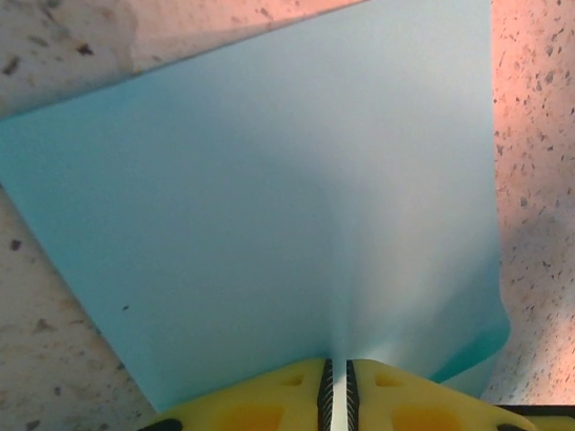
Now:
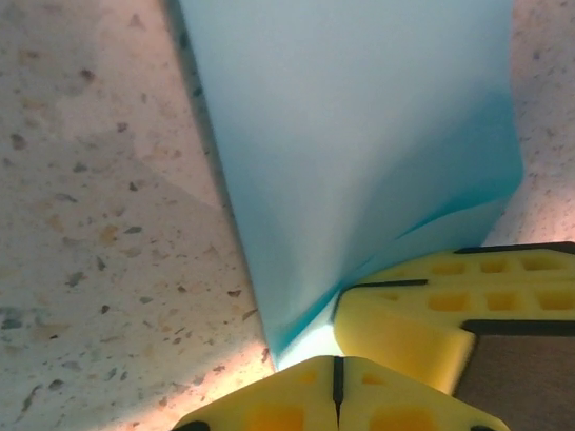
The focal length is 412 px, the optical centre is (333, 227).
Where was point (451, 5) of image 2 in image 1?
[420, 190]
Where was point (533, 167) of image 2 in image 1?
[529, 300]
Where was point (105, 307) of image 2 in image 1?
out of view
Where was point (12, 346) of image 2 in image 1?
out of view
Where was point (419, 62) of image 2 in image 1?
[387, 253]
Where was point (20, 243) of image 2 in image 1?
out of view
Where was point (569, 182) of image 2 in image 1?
[572, 300]
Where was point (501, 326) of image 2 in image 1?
moved
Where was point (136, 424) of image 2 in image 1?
out of view
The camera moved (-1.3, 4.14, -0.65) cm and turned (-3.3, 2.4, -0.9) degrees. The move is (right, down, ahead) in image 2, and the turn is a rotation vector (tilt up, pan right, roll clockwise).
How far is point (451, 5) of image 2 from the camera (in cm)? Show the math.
Match in image 1: (420, 190)
Lens distortion: small
Without the rotation = (420, 190) rotated by (3.3, -2.4, 0.9) degrees = (403, 168)
Disparity in y = 168 − 5 = 163 px
Pixels from centre = 168 − 227 = -59 px
Depth = (focal length × move down − pixels from centre × move ahead) / disparity = (412 × 4.14 − (-59) × (-0.65)) / 163 = (1705.68 − 38.35) / 163 = 1667.33 / 163 = 10.2 cm
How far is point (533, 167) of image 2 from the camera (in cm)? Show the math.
Match in image 1: (529, 300)
Lens distortion: small
Without the rotation = (529, 300) rotated by (3.3, -2.4, 0.9) degrees = (506, 277)
Disparity in y = 277 − 167 = 110 px
Pixels from centre = 277 − 227 = 50 px
Depth = (focal length × move down − pixels from centre × move ahead) / disparity = (412 × 4.14 − 50 × (-0.65)) / 110 = (1705.68 − (-32.5)) / 110 = 1738.18 / 110 = 15.8 cm
